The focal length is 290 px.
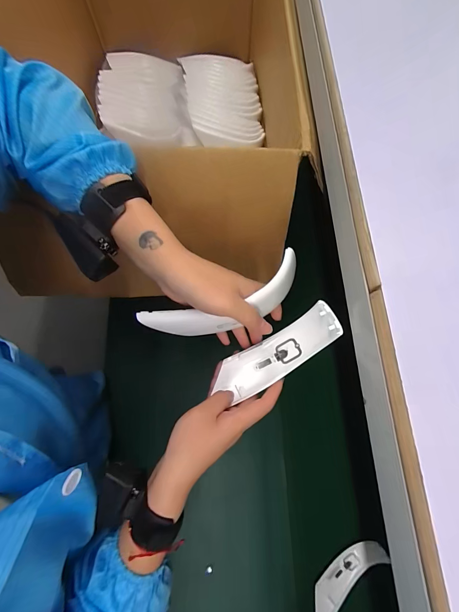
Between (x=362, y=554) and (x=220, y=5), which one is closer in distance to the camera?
(x=362, y=554)

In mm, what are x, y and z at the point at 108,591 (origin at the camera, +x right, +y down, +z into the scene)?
(-114, 268, 275)

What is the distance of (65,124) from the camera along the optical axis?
0.255 meters

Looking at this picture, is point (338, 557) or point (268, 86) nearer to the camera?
point (338, 557)

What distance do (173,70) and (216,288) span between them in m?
0.830

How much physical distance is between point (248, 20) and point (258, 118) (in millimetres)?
398

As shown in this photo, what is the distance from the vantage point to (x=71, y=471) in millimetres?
242

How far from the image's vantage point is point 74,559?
1.015 feet

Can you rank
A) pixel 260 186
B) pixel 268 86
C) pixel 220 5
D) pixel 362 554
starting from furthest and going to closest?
pixel 268 86 → pixel 220 5 → pixel 362 554 → pixel 260 186

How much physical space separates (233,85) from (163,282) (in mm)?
763

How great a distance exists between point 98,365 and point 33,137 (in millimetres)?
531

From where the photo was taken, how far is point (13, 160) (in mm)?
261

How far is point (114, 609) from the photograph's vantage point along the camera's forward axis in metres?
0.272

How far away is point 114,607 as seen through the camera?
27.3 centimetres

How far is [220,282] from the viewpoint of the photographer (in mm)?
269

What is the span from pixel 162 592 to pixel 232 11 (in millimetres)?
1286

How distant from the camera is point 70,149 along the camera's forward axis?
0.251m

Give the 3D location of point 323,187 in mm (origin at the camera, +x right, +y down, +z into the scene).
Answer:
(124, -156, 389)

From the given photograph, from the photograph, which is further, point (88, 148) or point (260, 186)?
point (260, 186)

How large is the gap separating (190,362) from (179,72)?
30.44 inches

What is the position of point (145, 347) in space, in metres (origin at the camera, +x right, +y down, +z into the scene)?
(-0.205, 0.102, 0.713)

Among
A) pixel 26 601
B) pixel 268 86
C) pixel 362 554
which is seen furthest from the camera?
pixel 268 86

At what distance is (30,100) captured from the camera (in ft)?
0.818
